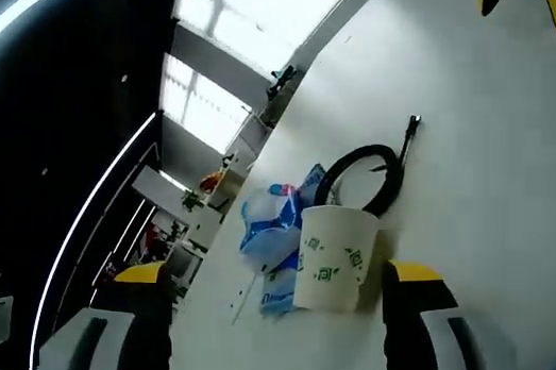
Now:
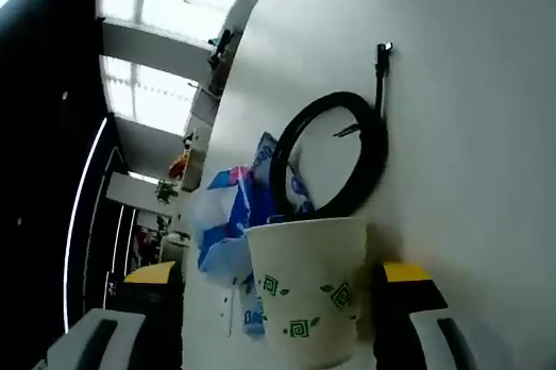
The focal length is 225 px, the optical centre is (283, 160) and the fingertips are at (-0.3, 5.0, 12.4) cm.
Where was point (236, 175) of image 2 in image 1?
[286, 190]
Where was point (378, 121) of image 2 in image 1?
[400, 167]
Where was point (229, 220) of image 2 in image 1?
[277, 217]
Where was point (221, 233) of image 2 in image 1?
[268, 225]
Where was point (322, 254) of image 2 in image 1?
[353, 230]
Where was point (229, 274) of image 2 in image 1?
[262, 260]
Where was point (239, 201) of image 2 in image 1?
[287, 207]
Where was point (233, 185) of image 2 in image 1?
[283, 195]
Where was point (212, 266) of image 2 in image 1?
[252, 249]
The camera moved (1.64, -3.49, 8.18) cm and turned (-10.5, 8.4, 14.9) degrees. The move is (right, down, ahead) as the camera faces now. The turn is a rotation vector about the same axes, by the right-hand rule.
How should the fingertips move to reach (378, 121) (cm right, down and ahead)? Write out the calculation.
Match in image 1: (400, 167)
Lens distortion: too large to triangulate
Depth ≈ 15.5 cm
Right of the camera ≈ 7.1 cm
Down from the camera ≈ -2.9 cm
Offset = (right, down, depth) - fingertips = (7.1, -2.9, 15.5) - (-0.3, 5.0, 12.4) = (7.4, -7.9, 3.1) cm
Between the fingers? no
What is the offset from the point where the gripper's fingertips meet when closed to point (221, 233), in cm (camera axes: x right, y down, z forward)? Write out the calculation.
Match in image 1: (268, 225)
Lens distortion: small
Without the rotation = (268, 225) rotated by (10.5, -8.4, -14.9) degrees = (248, 189)
Shift in y = 189 - 233 = -44 px
Pixels from centre = 189 - 160 = 29 px
Depth = (focal length · move down - pixels from centre · move ahead) / shift = (225 · (-3.49) - 29 · 8.18) / (-44) = (-785.25 - 237.22) / (-44) = -1022.47 / (-44) = 23.2 cm
Right of the camera ≈ -6.8 cm
Down from the camera ≈ 8.0 cm
Offset = (right, down, depth) - fingertips = (-6.8, 8.0, 23.2) - (-0.3, 5.0, 12.4) = (-6.5, 3.0, 10.8) cm
Between the fingers? no
